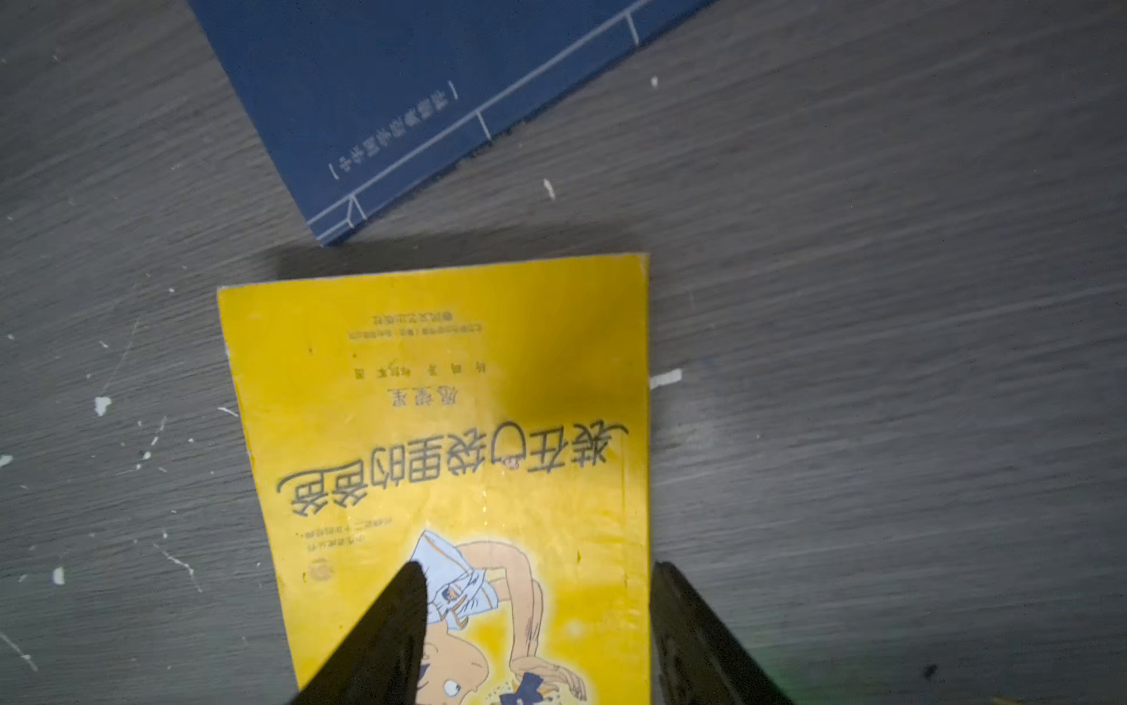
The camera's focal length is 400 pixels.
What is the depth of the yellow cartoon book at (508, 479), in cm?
14.6
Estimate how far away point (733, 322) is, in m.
0.130
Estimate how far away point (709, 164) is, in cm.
12.2
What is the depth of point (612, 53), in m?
0.113
